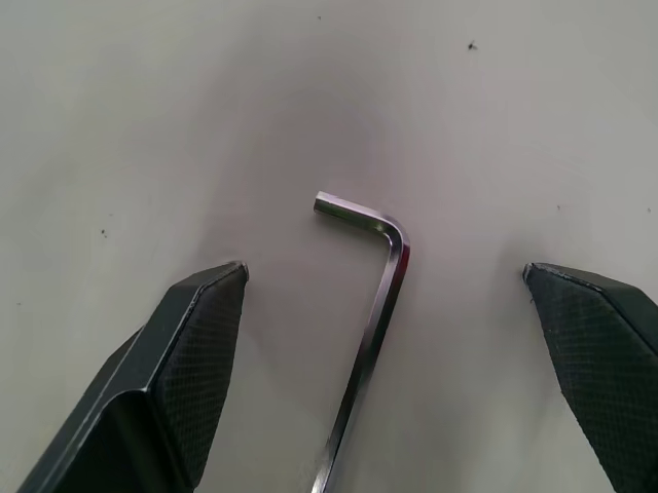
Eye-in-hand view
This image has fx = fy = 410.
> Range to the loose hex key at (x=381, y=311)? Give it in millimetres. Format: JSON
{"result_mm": 101}
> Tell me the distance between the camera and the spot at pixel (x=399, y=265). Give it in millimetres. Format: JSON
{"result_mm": 103}
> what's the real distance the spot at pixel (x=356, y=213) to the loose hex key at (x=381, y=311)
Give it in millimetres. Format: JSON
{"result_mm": 26}
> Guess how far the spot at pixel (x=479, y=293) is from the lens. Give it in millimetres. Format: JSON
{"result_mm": 102}
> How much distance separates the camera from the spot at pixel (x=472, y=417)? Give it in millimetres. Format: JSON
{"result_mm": 96}
